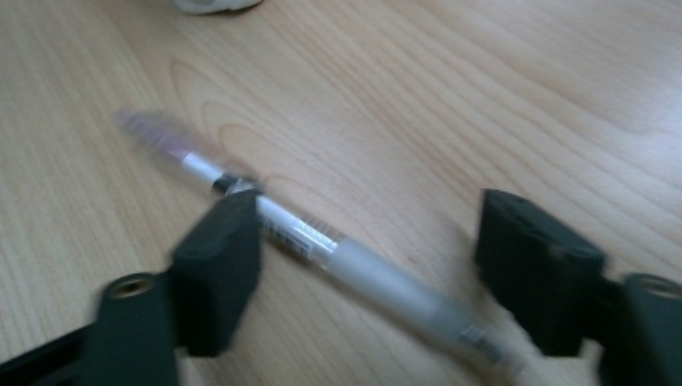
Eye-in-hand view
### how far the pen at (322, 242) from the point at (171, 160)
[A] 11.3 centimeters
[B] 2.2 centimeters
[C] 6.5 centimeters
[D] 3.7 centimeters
[C]

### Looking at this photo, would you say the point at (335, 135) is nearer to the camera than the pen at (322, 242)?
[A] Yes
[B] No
[B]

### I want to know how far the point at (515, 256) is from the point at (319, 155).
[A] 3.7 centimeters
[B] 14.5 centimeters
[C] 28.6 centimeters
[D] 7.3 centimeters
[D]

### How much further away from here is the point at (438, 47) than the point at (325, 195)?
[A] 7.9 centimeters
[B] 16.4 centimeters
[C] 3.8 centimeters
[C]

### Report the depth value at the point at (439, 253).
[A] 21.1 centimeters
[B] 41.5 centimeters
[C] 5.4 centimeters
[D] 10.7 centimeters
[D]

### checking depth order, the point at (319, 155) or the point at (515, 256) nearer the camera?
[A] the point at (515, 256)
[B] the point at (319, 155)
[A]

